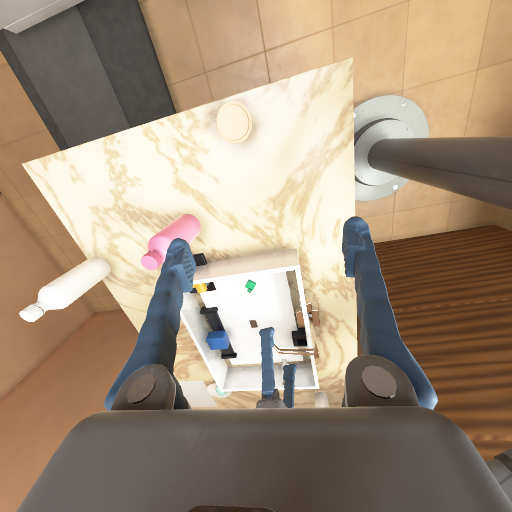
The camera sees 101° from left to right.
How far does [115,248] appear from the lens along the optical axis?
621 mm

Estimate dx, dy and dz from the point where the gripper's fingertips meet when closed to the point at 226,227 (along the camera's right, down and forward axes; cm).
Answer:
(-8.5, -6.6, 37.6)

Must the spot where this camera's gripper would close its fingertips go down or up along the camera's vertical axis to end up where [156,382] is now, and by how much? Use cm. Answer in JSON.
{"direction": "down", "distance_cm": 5.4}

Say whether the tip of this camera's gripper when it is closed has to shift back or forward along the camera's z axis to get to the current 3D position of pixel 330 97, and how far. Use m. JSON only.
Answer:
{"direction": "forward", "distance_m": 0.224}

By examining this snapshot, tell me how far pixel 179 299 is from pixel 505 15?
1782 millimetres

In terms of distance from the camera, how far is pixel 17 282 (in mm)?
1606

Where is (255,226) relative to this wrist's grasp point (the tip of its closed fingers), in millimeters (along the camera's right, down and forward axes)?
(-8, -67, 367)

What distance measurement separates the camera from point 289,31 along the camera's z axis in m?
1.016

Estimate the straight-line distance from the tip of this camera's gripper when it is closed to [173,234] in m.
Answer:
0.317

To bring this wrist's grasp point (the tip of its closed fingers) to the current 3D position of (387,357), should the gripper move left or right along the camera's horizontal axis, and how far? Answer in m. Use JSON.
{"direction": "right", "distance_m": 0.037}

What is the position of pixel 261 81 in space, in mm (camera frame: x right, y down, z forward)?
(30, -939, 1119)

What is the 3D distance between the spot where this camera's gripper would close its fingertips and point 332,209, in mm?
385

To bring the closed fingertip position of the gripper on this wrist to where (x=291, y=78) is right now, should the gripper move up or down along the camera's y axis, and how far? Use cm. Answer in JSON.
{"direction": "up", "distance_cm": 32.5}

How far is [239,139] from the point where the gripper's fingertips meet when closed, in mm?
329

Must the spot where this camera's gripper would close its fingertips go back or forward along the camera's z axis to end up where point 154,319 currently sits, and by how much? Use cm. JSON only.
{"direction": "back", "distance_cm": 7.3}

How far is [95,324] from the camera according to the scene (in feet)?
6.410

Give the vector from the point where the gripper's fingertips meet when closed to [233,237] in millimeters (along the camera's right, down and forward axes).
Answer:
(-68, -40, 388)

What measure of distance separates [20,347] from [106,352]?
63.3 cm

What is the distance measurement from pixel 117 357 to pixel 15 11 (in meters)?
1.947

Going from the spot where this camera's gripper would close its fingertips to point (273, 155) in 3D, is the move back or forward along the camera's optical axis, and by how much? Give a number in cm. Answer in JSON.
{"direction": "forward", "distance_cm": 28.2}
